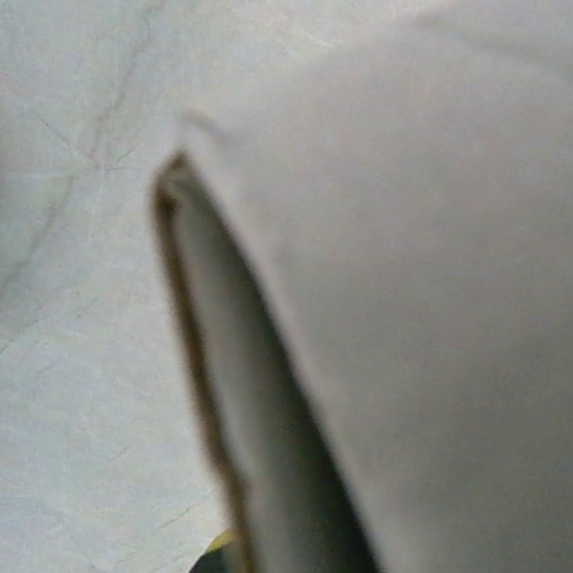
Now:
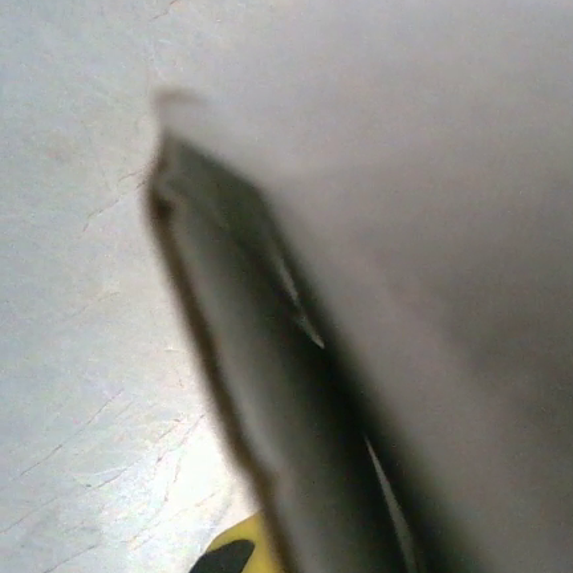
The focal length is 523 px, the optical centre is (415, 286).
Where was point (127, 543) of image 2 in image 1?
out of view
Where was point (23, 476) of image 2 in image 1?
[158, 531]
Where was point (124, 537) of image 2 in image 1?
out of view
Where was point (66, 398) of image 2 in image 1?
[196, 467]
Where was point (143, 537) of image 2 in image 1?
out of view
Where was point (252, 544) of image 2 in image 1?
on the gripper
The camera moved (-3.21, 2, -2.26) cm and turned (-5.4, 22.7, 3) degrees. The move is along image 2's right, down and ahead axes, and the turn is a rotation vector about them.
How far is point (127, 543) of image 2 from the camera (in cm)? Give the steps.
In image 1: out of view, so can't triangulate
Depth by eye ≈ 20.7 cm
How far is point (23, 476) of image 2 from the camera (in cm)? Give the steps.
In image 1: (158, 531)
Lens distortion: too large to triangulate
Depth by eye ≈ 18.2 cm
